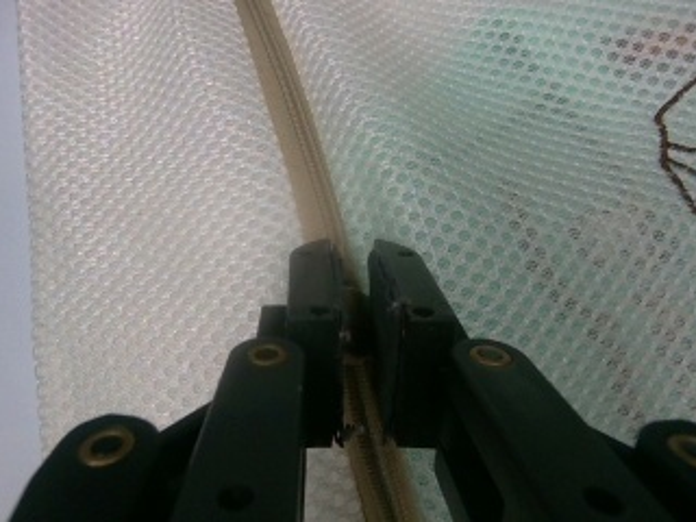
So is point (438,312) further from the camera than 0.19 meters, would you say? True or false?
False.

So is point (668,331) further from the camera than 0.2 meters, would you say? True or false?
False.

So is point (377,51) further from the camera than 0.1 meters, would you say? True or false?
True.

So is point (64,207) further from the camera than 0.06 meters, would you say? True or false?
True.

